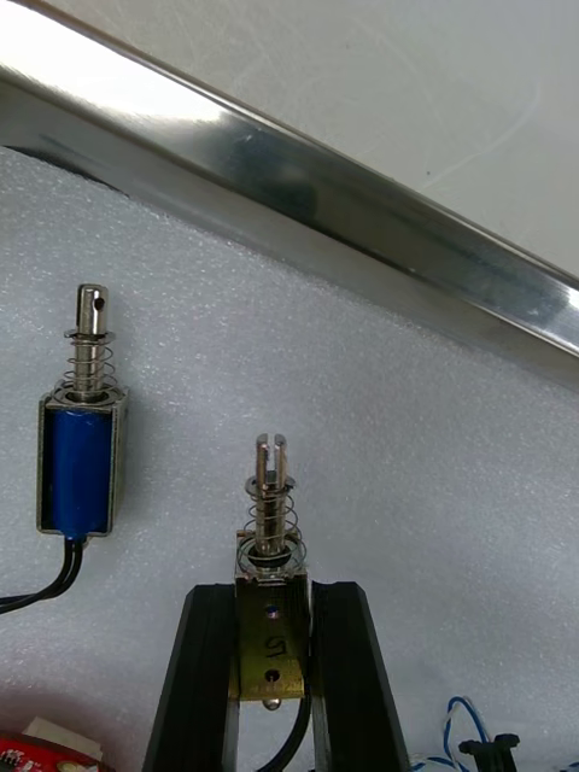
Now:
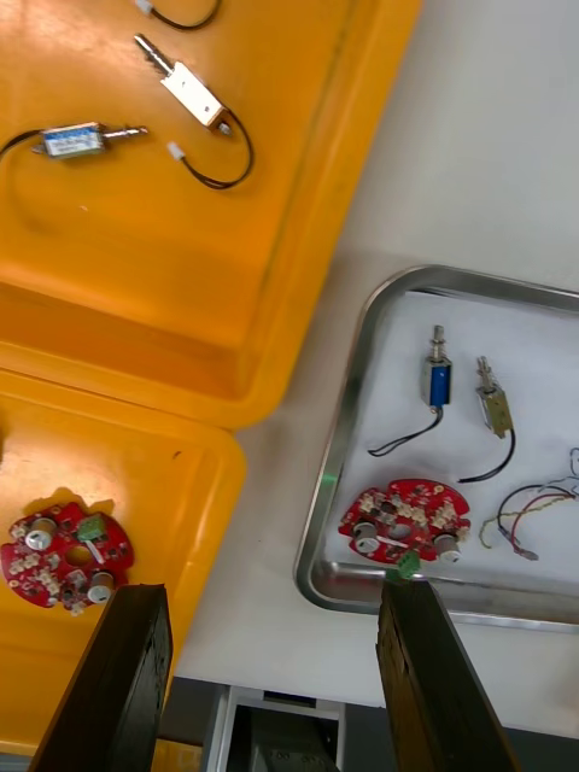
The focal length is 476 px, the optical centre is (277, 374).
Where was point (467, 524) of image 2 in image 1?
out of view
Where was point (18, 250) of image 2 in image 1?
out of view
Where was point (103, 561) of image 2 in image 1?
out of view
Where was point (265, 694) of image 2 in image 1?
out of view
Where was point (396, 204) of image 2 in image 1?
out of view
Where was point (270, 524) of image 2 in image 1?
out of view
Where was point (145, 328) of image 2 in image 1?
out of view
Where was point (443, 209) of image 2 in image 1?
out of view
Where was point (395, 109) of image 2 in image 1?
out of view
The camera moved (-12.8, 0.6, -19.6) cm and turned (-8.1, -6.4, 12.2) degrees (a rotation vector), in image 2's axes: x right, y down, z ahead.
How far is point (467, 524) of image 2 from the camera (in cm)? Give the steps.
Match in image 1: out of view, so can't triangulate
Estimated depth: about 34.6 cm
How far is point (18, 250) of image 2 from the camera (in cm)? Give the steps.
Match in image 1: out of view, so can't triangulate
Estimated depth: about 27.1 cm
